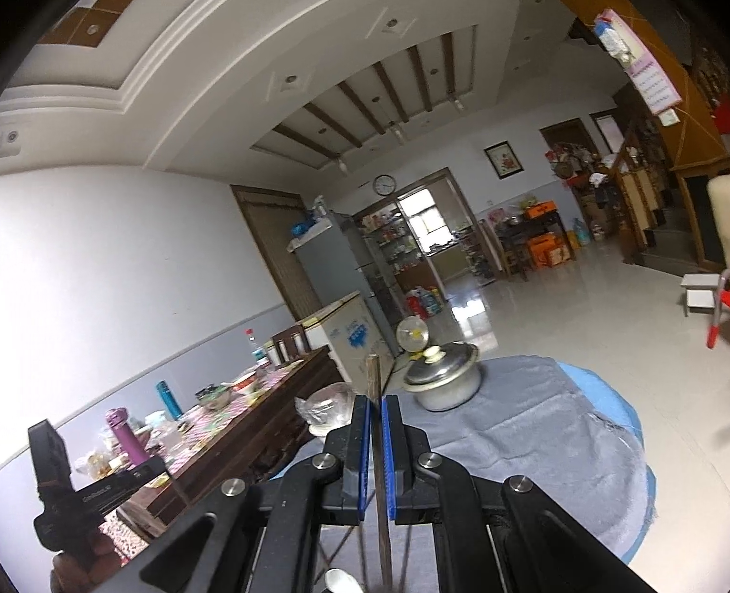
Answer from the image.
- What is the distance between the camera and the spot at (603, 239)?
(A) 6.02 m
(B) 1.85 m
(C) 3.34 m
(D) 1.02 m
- C
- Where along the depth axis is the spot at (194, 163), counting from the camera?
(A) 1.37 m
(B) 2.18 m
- B
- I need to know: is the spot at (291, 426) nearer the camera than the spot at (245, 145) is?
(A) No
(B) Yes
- B
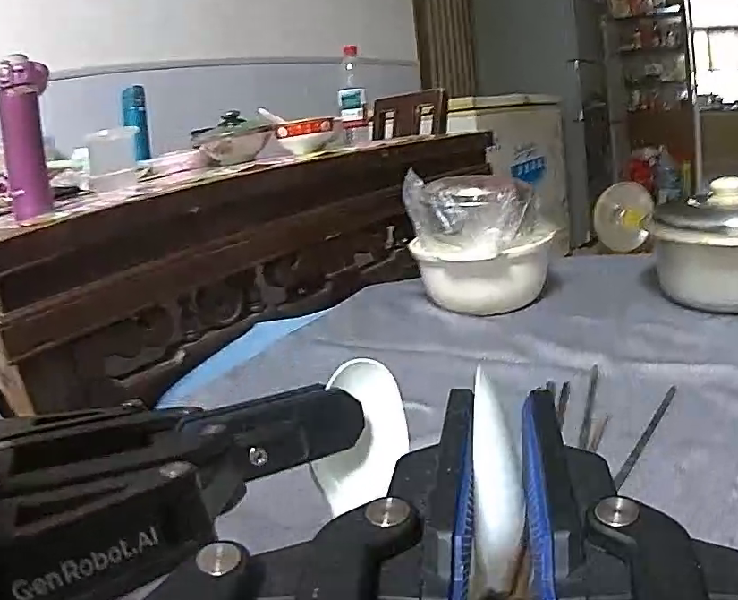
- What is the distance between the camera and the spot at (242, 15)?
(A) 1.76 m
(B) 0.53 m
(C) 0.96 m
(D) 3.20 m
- A
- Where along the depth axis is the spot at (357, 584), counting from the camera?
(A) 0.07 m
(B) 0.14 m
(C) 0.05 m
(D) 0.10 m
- A
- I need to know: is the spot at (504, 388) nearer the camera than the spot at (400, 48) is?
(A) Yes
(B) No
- A
